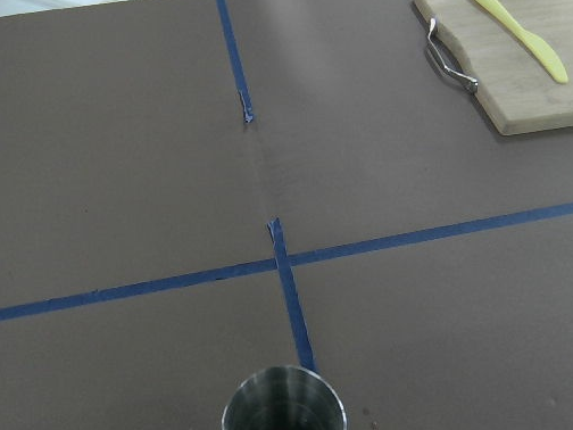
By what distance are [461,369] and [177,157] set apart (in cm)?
28.1

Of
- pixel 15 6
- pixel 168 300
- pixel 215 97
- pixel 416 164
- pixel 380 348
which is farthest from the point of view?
pixel 15 6

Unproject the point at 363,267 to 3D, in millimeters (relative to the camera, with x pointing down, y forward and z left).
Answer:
(38, 380, -55)

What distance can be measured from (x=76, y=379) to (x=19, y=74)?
0.348 m

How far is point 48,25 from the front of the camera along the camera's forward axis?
1.951ft

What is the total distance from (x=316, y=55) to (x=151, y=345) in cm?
34.0

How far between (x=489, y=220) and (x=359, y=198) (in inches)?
3.94

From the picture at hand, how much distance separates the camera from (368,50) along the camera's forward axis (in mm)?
548

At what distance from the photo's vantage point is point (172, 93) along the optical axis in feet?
1.680

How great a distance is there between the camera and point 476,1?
56.7 centimetres

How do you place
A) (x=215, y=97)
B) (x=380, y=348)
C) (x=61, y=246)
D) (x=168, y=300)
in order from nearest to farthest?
(x=380, y=348), (x=168, y=300), (x=61, y=246), (x=215, y=97)

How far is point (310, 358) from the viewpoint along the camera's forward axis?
1.110ft

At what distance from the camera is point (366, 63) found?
53.4 centimetres

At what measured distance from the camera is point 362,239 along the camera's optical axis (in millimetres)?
397

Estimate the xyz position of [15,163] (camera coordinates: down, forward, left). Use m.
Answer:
(-0.045, 0.458, 0.234)

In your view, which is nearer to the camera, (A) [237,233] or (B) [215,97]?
(A) [237,233]

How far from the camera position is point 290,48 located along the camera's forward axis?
0.555m

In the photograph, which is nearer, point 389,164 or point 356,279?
point 356,279

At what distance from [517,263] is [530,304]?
34 mm

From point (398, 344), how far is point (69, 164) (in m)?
0.309

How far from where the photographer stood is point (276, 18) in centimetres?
58.9

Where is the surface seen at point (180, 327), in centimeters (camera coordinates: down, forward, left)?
(7.5, 35.5, 7.1)

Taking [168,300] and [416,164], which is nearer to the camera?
[168,300]
